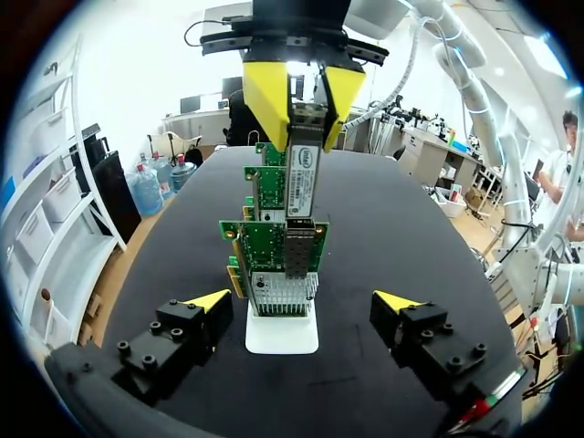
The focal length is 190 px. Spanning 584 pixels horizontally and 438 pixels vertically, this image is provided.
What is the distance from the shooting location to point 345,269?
270 mm

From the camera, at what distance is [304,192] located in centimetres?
10.1

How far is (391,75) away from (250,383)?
347.0 cm

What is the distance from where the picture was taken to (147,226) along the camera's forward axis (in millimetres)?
1298

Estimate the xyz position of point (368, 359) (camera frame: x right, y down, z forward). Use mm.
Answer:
(76, 155, 169)

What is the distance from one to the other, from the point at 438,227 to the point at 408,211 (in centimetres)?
8.8

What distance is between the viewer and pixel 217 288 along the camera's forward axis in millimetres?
226

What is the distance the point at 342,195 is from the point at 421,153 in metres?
1.699

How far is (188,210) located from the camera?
346mm

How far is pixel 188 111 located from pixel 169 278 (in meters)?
2.738

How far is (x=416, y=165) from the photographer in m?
1.645

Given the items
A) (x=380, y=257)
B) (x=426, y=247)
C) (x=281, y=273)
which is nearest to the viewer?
(x=281, y=273)

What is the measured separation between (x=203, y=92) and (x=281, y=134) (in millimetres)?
3362

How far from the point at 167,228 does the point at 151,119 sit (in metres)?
2.554

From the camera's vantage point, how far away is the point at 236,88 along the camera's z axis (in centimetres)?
206.2

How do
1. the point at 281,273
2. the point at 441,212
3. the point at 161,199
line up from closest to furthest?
1. the point at 281,273
2. the point at 441,212
3. the point at 161,199

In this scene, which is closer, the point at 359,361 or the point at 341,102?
the point at 341,102

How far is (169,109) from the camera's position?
198.1cm

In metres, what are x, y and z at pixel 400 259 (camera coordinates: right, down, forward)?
(0.168, 0.062, 0.292)

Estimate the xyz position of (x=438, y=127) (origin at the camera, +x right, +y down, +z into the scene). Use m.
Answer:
(2.117, -1.477, 2.121)

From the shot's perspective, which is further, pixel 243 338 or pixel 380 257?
pixel 380 257

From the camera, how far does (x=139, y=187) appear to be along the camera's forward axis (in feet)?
4.035

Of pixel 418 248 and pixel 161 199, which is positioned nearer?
pixel 418 248
